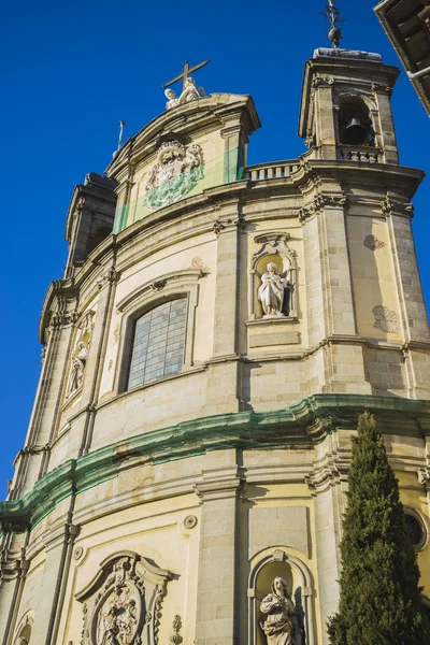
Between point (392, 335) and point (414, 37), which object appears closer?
point (414, 37)

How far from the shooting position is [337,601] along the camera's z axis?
38.9 ft

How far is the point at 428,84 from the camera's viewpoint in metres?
11.2

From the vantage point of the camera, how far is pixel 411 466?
521 inches

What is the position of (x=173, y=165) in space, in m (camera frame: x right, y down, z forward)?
(-1.10, -4.18, 20.34)

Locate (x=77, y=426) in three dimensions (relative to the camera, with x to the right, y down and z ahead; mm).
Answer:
(-3104, 2349, 17375)

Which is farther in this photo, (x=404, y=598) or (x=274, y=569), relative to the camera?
(x=274, y=569)

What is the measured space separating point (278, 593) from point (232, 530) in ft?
4.27

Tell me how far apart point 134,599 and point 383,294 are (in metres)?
7.64

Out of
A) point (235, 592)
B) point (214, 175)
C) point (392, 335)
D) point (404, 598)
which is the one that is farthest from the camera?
point (214, 175)

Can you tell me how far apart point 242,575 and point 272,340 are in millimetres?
4800

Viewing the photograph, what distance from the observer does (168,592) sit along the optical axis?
13266 millimetres

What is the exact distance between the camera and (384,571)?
1029 centimetres

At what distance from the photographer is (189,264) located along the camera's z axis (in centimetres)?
1764

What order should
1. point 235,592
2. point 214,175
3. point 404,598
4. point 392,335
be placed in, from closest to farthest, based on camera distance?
point 404,598 < point 235,592 < point 392,335 < point 214,175

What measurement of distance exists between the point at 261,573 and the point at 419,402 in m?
4.04

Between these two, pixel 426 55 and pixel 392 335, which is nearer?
pixel 426 55

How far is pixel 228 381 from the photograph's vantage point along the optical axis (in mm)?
14961

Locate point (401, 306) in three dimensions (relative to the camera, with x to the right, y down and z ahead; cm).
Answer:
(376, -31, 1545)

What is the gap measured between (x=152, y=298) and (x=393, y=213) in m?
5.75

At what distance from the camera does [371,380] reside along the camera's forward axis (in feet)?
47.3

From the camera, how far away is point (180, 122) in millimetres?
20828

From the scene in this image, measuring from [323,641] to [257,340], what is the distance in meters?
6.00
